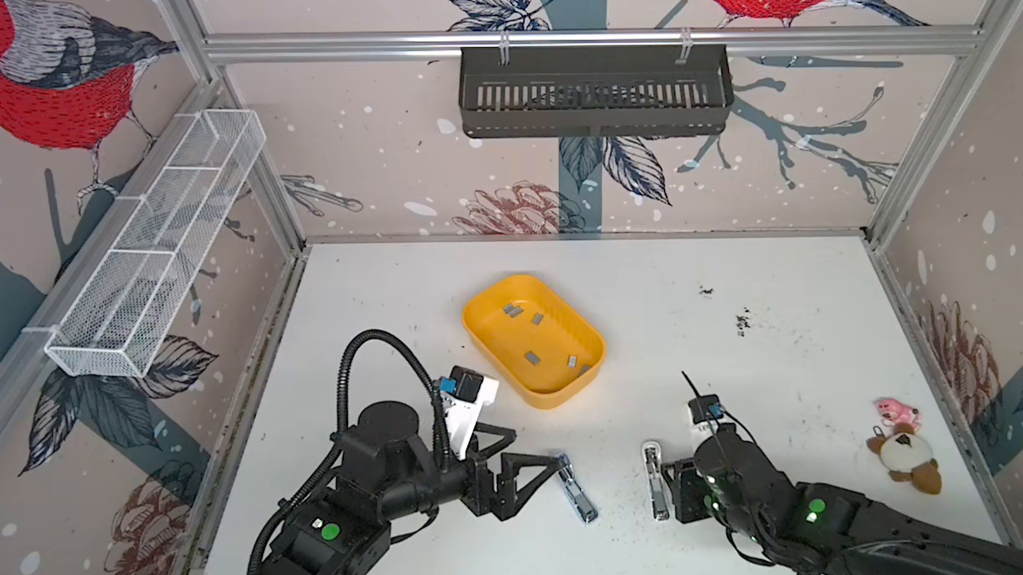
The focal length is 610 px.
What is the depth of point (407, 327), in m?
1.10
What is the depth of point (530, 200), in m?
1.22
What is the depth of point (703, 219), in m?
1.25
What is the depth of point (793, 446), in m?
0.95
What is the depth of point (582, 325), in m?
1.02
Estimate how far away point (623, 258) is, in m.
1.23
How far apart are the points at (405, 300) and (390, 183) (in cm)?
23.4
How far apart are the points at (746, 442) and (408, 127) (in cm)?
78.6
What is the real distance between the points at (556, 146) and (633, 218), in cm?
23.4
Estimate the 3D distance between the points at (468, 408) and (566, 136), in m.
0.62
